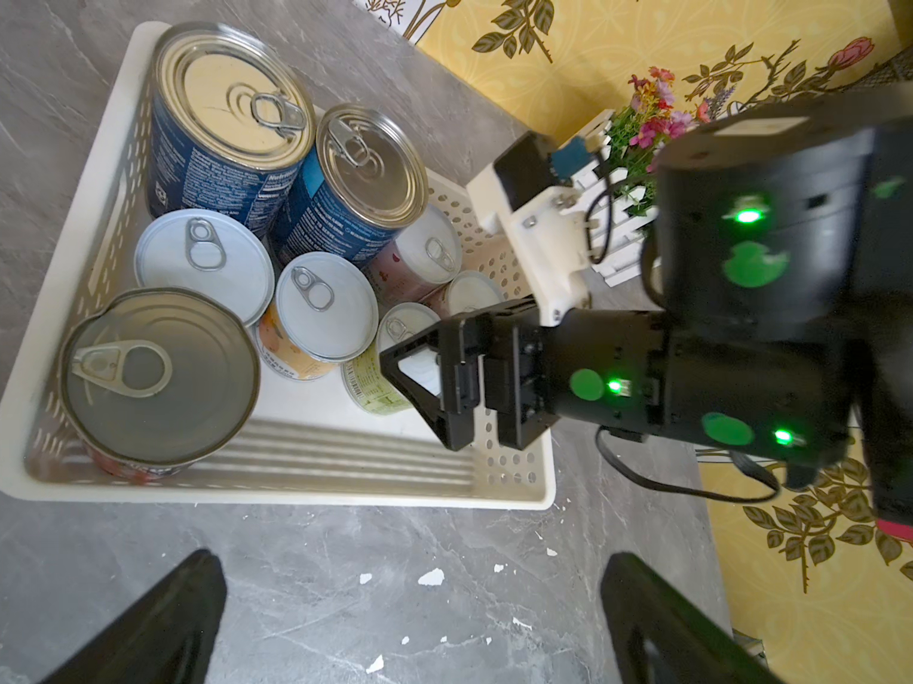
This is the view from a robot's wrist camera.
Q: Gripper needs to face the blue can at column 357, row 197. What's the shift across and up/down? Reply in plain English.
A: In its own frame, the gripper should go toward the blue can at column 357, row 197 by 31 mm to the left and 52 mm up.
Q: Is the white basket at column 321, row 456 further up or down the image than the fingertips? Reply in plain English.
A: The white basket at column 321, row 456 is further up in the image.
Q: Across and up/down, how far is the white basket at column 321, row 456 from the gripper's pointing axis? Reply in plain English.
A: To center the white basket at column 321, row 456 on the tool axis, the gripper moves 65 mm to the left and 122 mm down.
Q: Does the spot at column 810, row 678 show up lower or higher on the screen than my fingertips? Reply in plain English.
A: In the picture, the spot at column 810, row 678 appears lower than the fingertips.
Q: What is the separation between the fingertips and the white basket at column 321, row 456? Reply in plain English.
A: From the fingertips, the distance to the white basket at column 321, row 456 comes to 226 mm.
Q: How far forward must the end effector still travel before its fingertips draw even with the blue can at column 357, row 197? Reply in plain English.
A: The forward offset of the blue can at column 357, row 197 from the gripper's fingertips along the gripper's axis is 206 mm.
